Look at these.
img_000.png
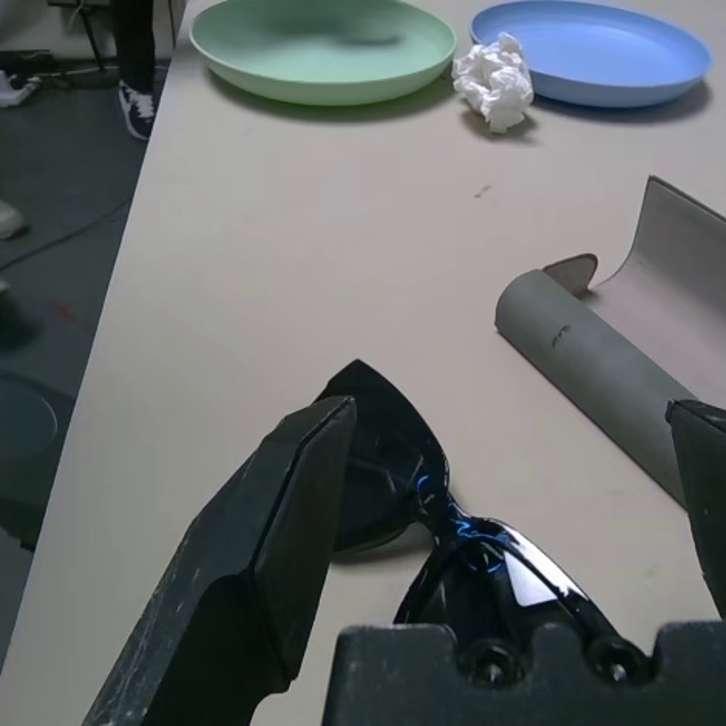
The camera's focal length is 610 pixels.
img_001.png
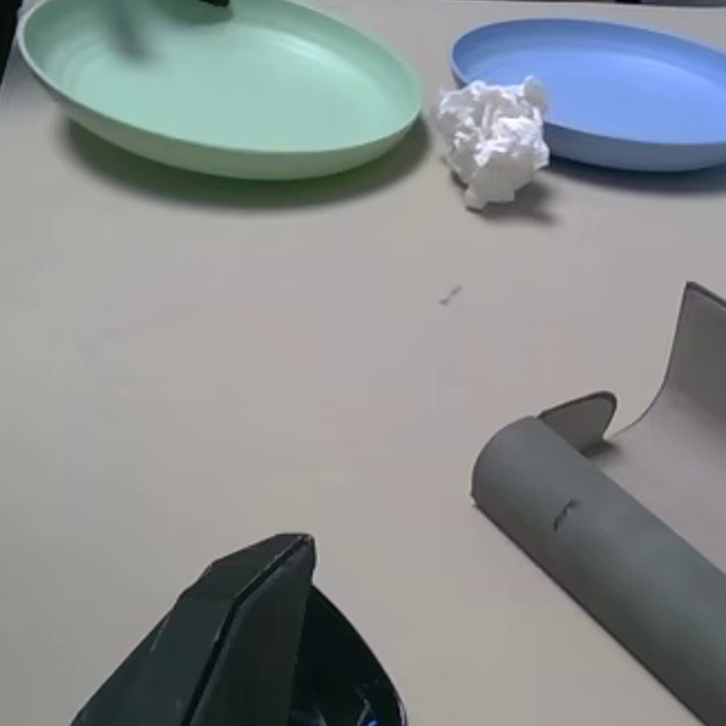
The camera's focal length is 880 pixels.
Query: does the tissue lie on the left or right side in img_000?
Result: right
